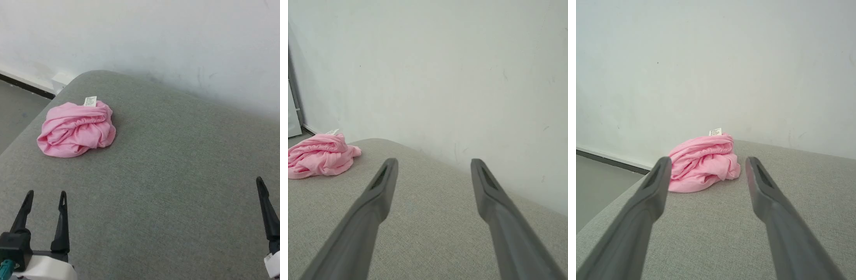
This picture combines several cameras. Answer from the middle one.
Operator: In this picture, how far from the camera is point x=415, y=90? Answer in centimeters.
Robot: 67
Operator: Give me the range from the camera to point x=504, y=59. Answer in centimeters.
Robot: 44
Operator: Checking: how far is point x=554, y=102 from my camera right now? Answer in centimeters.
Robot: 40
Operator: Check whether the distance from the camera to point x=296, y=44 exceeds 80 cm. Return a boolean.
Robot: true
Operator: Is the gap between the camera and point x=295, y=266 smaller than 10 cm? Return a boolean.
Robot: false
